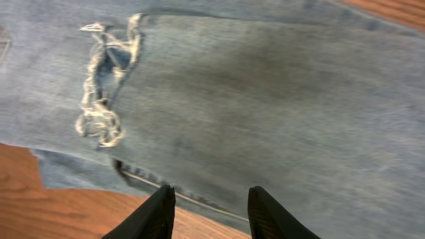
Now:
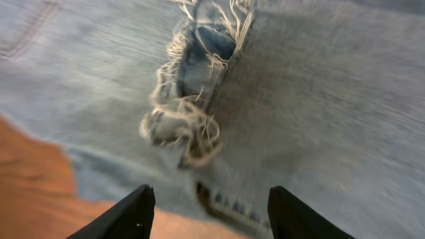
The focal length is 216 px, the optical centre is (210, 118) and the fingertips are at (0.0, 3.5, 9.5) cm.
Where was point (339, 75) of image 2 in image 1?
[203, 70]
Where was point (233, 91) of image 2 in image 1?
[129, 91]
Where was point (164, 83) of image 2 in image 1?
[91, 91]
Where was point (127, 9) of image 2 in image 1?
[59, 41]
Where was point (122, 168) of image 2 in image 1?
[76, 161]
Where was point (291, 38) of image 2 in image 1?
[171, 47]
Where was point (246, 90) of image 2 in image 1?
[138, 90]
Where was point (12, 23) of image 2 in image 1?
out of view
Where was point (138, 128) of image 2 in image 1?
[75, 127]
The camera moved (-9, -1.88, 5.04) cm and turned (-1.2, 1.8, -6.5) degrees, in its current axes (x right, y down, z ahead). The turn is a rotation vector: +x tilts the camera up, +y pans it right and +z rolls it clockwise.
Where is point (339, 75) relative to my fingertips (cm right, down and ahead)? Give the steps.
Same point in image 1: (203, 70)
Lens distortion: small
With the camera's turn undone = (203, 70) rotated by (1.2, -1.8, 6.5) degrees = (202, 64)
Shift in x = 202 - 339 = -137 px
Pixels from centre = 202 - 210 = -8 px
Depth = (focal length × move right - pixels from centre × move ahead) / shift = (216 × (-9) - (-8) × 5.04) / (-137) = (-1944 - (-40.32)) / (-137) = -1903.68 / (-137) = 13.9 cm
Right of the camera = (x - centre x) × depth / focal length = (339 - 210) × 13.9 / 216 = 8.3 cm
Down from the camera = (y - centre y) × depth / focal length = (75 - 118) × 13.9 / 216 = -2.8 cm
Offset = (right, down, depth) - fingertips = (8.3, -2.8, 13.9) - (0.0, 3.5, 9.5) = (8.3, -6.3, 4.4) cm
Would closing now pinch that exact spot? no
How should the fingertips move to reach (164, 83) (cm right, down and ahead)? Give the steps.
Same point in image 1: (91, 91)
Lens distortion: small
With the camera's turn undone = (91, 91) rotated by (1.2, -1.8, 6.5) degrees = (86, 72)
Shift in x = 86 - 164 = -78 px
Pixels from centre = 86 - 210 = -124 px
Depth = (focal length × move right - pixels from centre × move ahead) / shift = (216 × (-9) - (-124) × 5.04) / (-78) = (-1944 - (-624.96)) / (-78) = -1319.04 / (-78) = 16.9 cm
Right of the camera = (x - centre x) × depth / focal length = (164 - 210) × 16.9 / 216 = -3.6 cm
Down from the camera = (y - centre y) × depth / focal length = (83 - 118) × 16.9 / 216 = -2.7 cm
Offset = (right, down, depth) - fingertips = (-3.6, -2.7, 16.9) - (0.0, 3.5, 9.5) = (-3.6, -6.2, 7.4) cm
Would closing now pinch that exact spot? no
